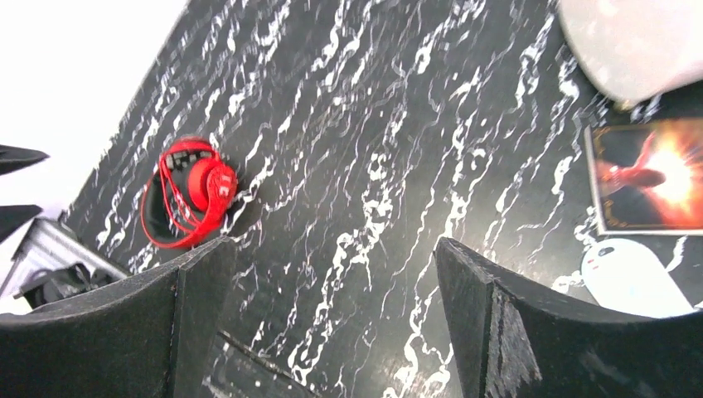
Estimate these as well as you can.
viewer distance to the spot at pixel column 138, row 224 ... 66.0 centimetres
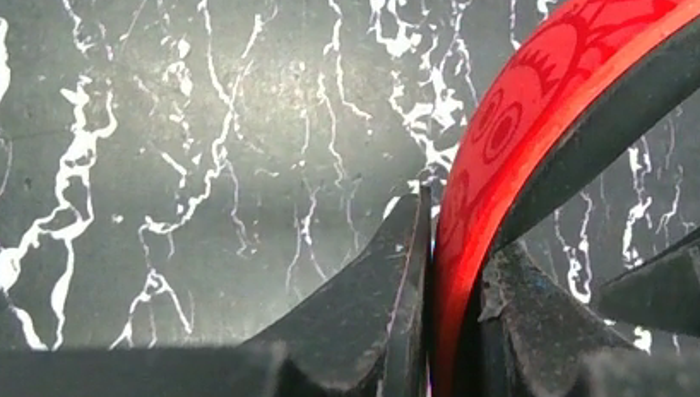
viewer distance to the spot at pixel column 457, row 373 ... 10.8 centimetres
